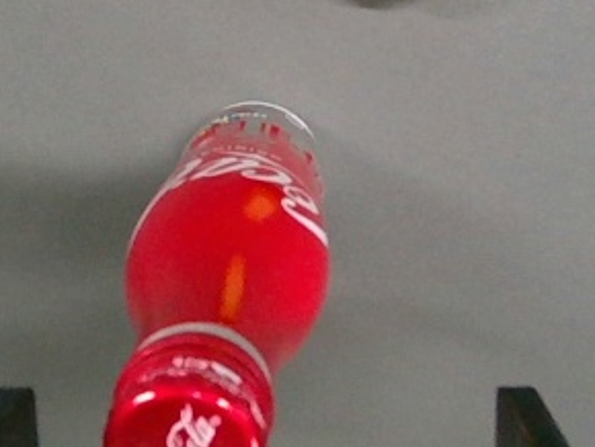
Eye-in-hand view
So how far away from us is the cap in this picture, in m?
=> 0.13 m
